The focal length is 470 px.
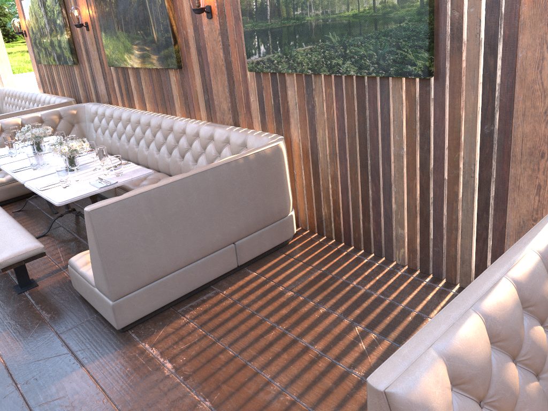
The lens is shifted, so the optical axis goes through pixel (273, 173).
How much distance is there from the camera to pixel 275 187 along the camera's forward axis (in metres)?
3.62

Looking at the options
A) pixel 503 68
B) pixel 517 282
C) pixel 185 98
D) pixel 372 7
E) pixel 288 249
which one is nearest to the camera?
pixel 517 282

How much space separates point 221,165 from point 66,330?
4.82 feet

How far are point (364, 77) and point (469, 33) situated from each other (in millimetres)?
754

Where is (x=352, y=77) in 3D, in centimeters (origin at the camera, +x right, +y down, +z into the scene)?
(53, -65, 321)

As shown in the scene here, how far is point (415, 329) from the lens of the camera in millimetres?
2727

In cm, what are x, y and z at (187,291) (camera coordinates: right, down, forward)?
(-59, 81, 322)

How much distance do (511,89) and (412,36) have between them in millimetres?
619

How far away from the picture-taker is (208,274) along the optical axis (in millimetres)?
3326

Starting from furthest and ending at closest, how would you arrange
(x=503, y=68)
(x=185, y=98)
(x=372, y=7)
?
(x=185, y=98), (x=372, y=7), (x=503, y=68)

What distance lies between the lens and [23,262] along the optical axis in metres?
3.37

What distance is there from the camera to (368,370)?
2463 millimetres

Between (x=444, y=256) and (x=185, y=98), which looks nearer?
(x=444, y=256)

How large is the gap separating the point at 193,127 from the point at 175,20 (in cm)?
105

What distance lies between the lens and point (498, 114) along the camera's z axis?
8.54 feet

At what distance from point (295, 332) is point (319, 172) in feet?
4.41

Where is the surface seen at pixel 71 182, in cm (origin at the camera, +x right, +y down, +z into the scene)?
(-163, 7, 380)

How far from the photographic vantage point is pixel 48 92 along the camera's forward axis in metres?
8.18

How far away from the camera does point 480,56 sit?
2.55 metres

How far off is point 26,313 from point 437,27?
3.26 meters

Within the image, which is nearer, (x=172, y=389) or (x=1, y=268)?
(x=172, y=389)

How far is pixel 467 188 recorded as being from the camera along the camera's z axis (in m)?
2.82

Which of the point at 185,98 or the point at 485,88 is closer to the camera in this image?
the point at 485,88
